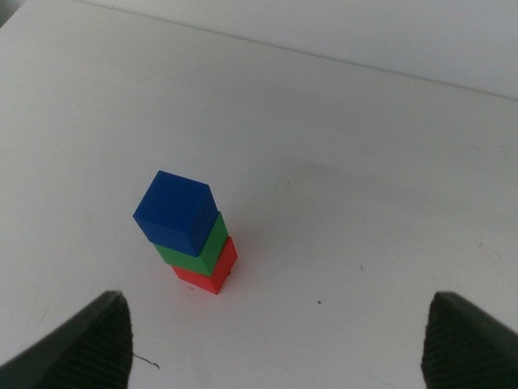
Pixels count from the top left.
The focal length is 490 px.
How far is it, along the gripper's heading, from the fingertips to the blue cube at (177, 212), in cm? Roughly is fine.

About 28 centimeters.

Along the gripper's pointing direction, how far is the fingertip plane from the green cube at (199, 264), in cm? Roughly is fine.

About 31 centimeters.

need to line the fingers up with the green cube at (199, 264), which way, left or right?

Left.

